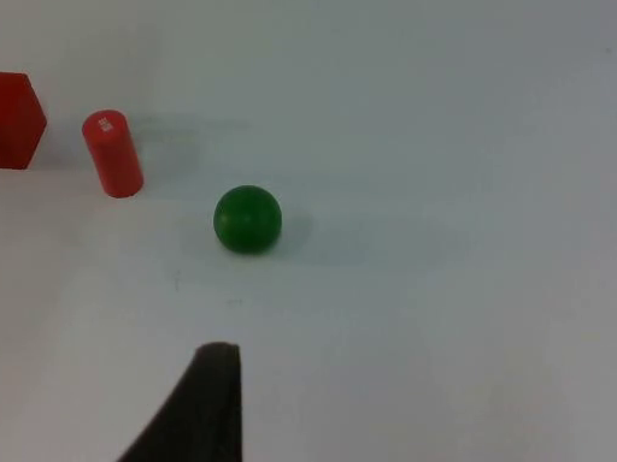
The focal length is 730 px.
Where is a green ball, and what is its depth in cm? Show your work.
Pixel: (246, 215)
Opposite edges: (213, 219), (281, 219)
Size in pixels = 281 - 213 = 68 px
Actual size ≈ 4.2 cm
Distance from the camera = focal length × actual size / size in pixels = 730 × 4.2 / 68 = 45.1 cm
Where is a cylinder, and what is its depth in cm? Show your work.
Pixel: (105, 130)
Opposite edges: (93, 160), (134, 146)
Size in pixels = √((134 - 93)² + (160 - 146)²) = 43 px
Actual size ≈ 2.8 cm
Distance from the camera = focal length × actual size / size in pixels = 730 × 2.8 / 43 = 47.5 cm
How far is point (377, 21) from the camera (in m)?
0.625
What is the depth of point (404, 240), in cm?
47.6
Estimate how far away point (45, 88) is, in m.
0.589
